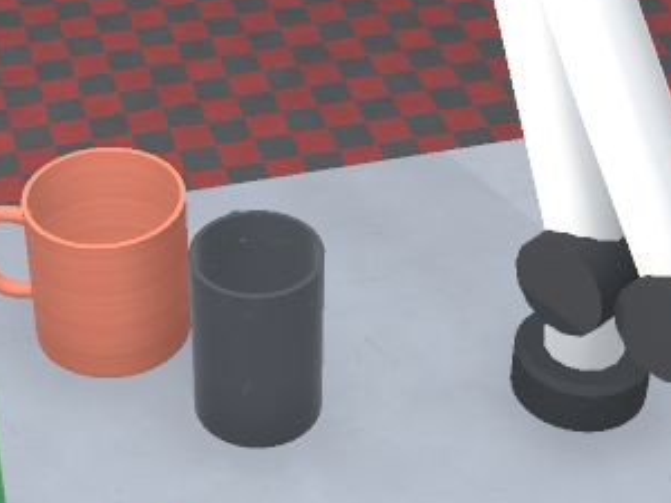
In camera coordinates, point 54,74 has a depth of 2.29 m.
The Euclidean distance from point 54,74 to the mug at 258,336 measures 1.50 m.
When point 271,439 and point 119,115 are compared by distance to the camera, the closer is point 271,439.
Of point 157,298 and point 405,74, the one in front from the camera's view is point 157,298.
